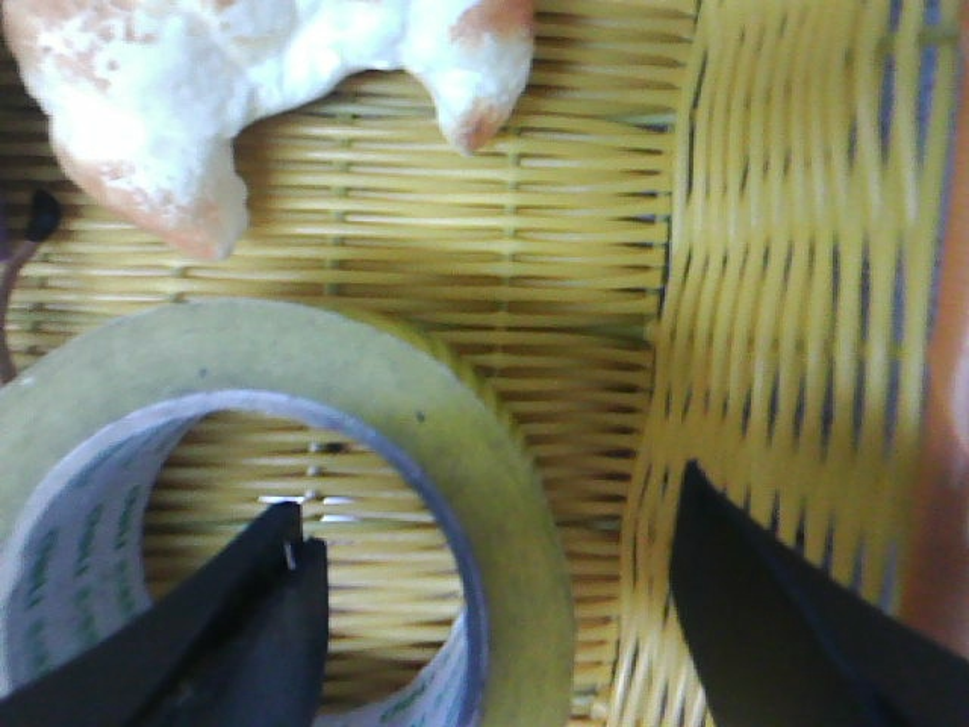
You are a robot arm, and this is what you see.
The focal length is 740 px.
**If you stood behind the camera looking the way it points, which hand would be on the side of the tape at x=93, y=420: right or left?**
left

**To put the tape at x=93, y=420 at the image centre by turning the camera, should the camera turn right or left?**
left

